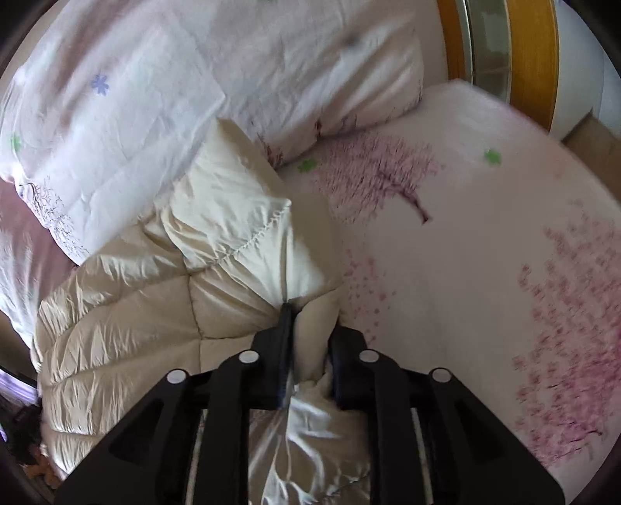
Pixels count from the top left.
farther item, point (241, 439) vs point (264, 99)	point (264, 99)
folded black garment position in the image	folded black garment not visible
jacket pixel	(194, 279)
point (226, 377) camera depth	0.067 m
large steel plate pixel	no large steel plate in view
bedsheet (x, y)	(485, 272)
